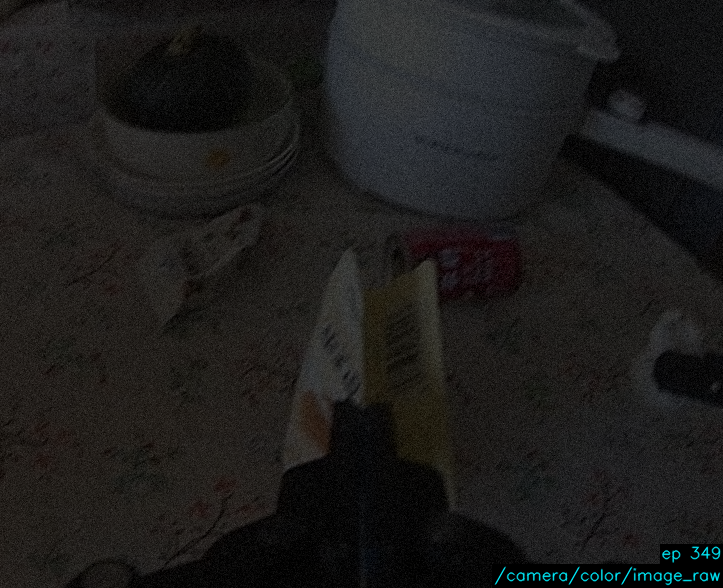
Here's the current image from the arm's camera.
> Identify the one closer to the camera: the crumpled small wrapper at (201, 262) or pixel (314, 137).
The crumpled small wrapper at (201, 262), by the look of it.
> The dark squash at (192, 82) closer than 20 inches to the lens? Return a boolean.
True
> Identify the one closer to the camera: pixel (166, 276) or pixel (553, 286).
Pixel (166, 276).
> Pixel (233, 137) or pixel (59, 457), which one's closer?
It's pixel (59, 457).
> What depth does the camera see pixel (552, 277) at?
Its depth is about 16.7 inches.
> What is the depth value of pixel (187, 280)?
That's 13.0 inches.
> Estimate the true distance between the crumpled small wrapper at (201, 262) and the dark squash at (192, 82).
Around 4.9 inches.
